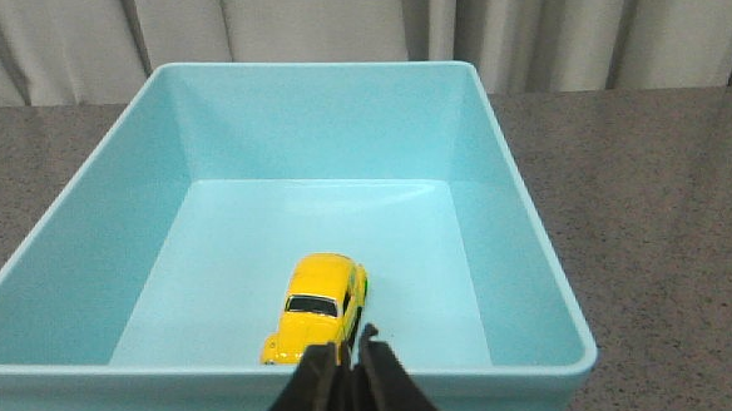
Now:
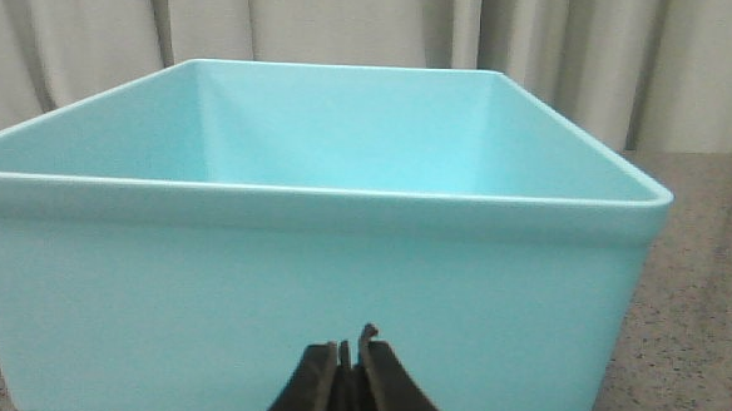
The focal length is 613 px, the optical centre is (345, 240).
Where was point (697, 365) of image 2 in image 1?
[635, 398]
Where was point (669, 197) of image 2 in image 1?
[592, 355]
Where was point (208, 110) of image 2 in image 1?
[184, 114]
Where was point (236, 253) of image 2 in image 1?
[223, 409]
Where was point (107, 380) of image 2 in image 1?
out of view
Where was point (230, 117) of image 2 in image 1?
[206, 119]
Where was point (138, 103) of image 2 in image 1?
[115, 155]
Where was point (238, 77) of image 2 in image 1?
[210, 80]
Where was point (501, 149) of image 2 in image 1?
[472, 159]
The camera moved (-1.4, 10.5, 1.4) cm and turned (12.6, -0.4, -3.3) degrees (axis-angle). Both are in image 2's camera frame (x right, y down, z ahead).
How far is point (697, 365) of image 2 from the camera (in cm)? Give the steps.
Match in image 1: (635, 398)
Lens distortion: small
Without the rotation = (635, 398) rotated by (-12.6, 0.4, 3.3) degrees = (652, 573)
Shift in y = 573 - 365 = 208 px
Pixels from centre = 573 - 240 = 333 px
Depth = (focal length * move down - pixels from centre * move ahead) / shift = (613 * 10.5 - 333 * 1.4) / 208 = (6436.5 - 466.2) / 208 = 5970.3 / 208 = 28.7 cm
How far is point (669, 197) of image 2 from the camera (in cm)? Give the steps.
Match in image 1: (592, 355)
Lens distortion: small
Without the rotation = (592, 355) rotated by (-12.6, 0.4, 3.3) degrees = (603, 519)
Shift in y = 519 - 197 = 322 px
Pixels from centre = 519 - 240 = 279 px
Depth = (focal length * move down - pixels from centre * move ahead) / shift = (613 * 10.5 - 279 * 1.4) / 322 = (6436.5 - 390.6) / 322 = 6045.9 / 322 = 18.8 cm
